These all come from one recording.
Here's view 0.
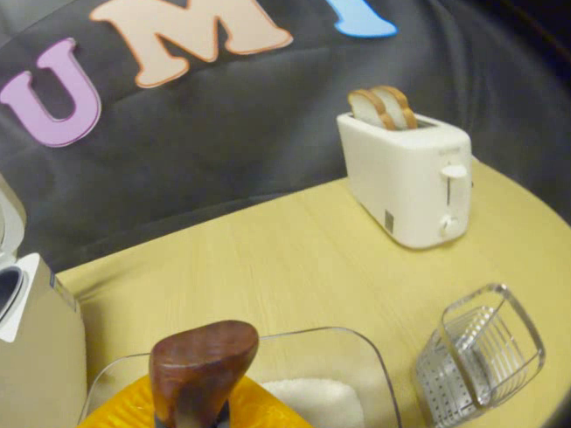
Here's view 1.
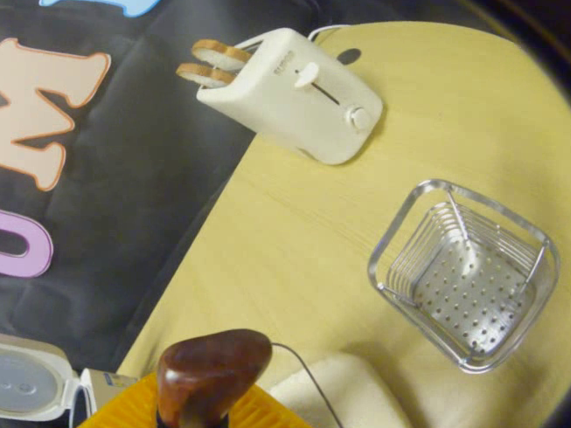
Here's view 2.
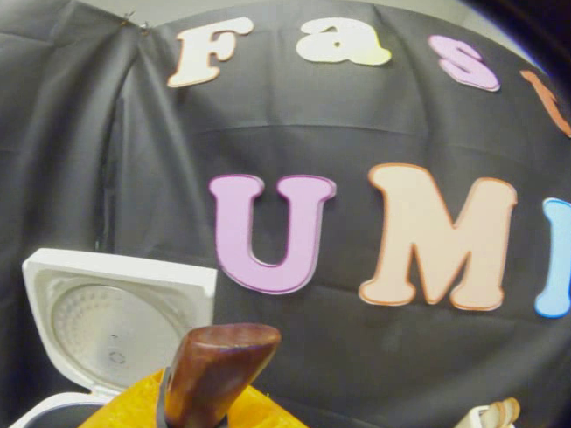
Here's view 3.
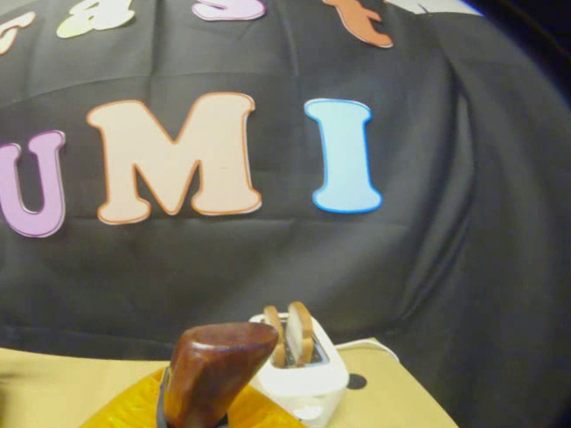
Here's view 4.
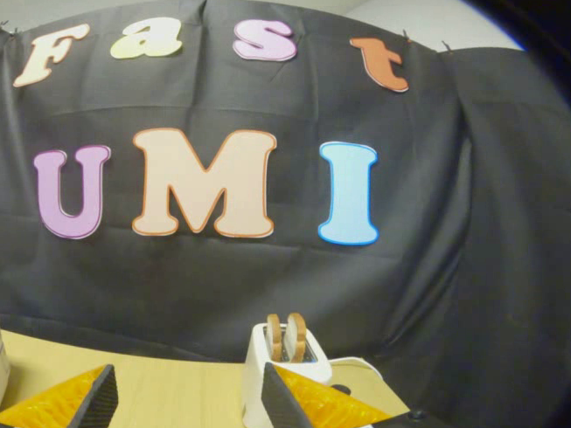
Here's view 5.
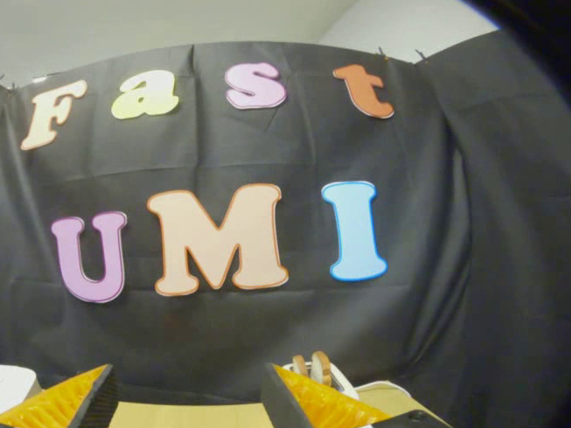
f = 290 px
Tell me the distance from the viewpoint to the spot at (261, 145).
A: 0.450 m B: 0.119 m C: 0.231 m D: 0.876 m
D
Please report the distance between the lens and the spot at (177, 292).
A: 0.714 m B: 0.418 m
A
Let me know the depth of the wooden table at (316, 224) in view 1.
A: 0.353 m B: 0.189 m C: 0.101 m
A
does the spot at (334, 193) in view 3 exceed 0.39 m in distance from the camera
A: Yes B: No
A
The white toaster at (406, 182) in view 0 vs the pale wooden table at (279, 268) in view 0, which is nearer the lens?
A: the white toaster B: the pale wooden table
A
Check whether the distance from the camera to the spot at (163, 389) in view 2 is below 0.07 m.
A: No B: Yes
A
